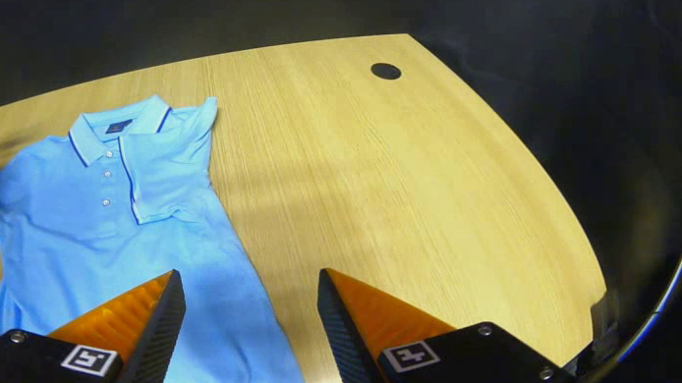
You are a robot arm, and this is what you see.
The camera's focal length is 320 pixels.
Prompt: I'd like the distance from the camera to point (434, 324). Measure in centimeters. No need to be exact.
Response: Maybe 10 centimeters.

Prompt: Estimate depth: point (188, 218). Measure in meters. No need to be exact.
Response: It's roughly 0.29 meters from the lens.

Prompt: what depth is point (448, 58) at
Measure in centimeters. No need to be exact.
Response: Around 61 centimeters.

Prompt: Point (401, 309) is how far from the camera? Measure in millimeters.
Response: Around 117 millimeters.

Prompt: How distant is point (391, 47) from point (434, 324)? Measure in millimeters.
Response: My estimate is 575 millimeters.

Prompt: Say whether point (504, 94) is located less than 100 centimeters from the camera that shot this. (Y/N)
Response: Y.

